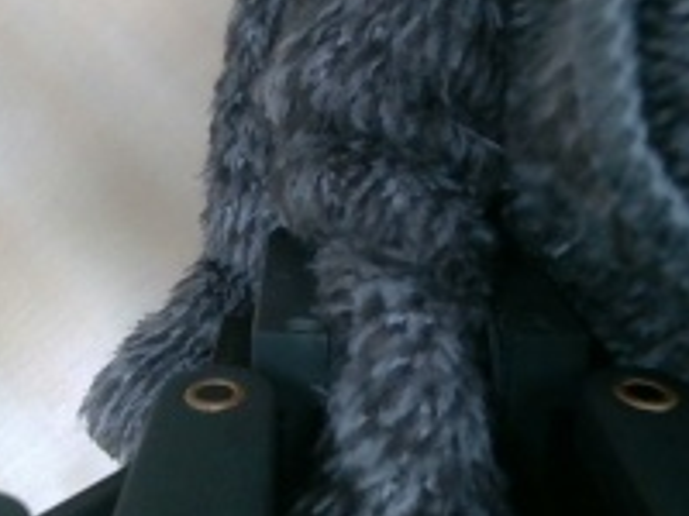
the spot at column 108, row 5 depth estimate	16.5 centimetres
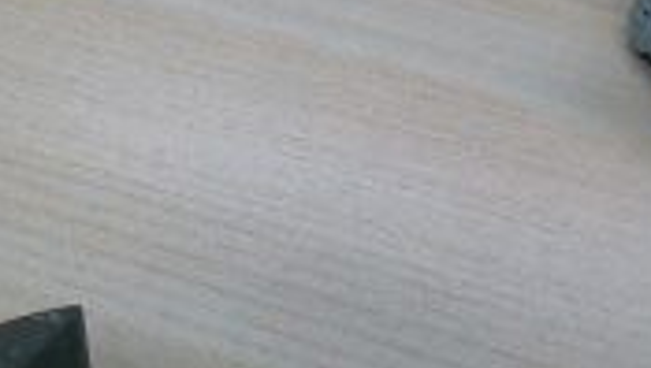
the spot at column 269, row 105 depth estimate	12.7 centimetres
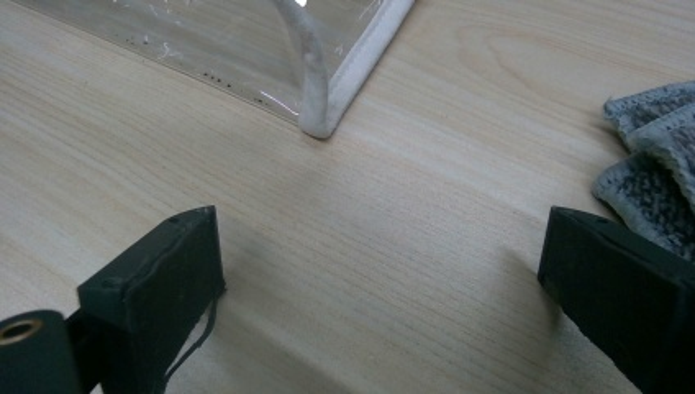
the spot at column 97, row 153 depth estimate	12.0 centimetres
